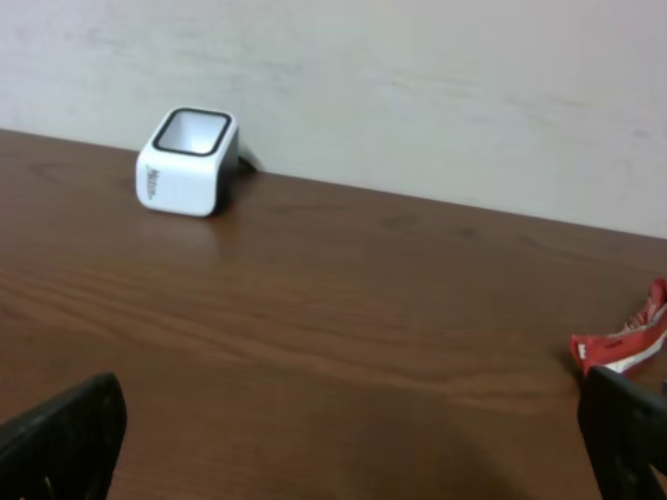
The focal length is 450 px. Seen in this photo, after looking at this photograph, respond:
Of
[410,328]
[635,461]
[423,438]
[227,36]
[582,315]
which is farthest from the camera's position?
[227,36]

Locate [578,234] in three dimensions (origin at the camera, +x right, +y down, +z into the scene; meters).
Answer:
(0.308, -0.020, 0.557)

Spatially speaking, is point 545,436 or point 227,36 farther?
point 227,36

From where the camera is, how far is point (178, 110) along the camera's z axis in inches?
20.66

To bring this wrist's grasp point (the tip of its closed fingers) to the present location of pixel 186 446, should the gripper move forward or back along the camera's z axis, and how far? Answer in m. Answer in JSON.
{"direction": "forward", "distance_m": 0.170}

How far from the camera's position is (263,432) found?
0.277 metres

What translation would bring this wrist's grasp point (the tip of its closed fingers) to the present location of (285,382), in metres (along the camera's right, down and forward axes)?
(-0.035, 0.057, 0.217)

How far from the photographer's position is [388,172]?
59.5 centimetres

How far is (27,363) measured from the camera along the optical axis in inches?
11.99

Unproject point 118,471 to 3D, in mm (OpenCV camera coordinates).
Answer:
(-117, 121, 247)

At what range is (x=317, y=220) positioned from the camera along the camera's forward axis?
519mm

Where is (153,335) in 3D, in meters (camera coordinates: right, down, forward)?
(-0.134, 0.064, 0.338)

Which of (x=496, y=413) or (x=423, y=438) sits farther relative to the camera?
(x=496, y=413)

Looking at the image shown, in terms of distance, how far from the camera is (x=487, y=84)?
0.525m

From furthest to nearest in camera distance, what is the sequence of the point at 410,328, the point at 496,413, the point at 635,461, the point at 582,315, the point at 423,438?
the point at 582,315
the point at 410,328
the point at 496,413
the point at 423,438
the point at 635,461

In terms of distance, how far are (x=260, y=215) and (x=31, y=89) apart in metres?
0.385

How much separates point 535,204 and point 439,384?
1.177 ft

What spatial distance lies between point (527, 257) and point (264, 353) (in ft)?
1.034

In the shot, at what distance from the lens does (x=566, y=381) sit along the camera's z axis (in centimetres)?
33.8

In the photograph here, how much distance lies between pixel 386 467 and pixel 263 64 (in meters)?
0.472

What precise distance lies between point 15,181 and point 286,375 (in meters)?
0.429

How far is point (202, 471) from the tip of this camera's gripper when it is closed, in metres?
0.196

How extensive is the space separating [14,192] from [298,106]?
0.338 m

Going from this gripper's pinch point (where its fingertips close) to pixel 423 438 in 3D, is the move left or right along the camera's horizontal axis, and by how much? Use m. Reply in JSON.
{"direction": "right", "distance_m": 0.055}

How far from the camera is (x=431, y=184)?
59.3 centimetres

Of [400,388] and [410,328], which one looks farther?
[410,328]

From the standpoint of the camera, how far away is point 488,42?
504 mm
